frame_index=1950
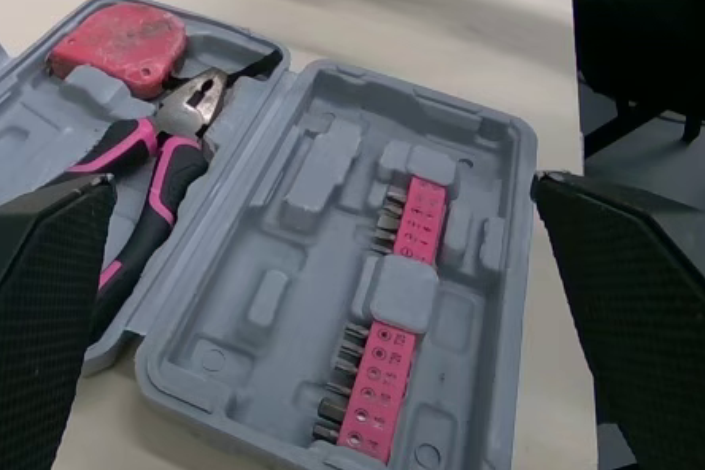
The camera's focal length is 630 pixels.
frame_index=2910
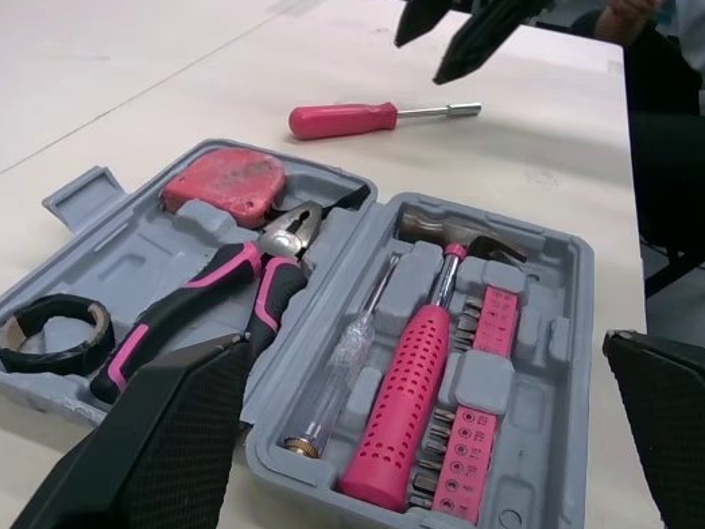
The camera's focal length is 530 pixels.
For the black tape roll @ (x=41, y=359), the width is 0.044 m.
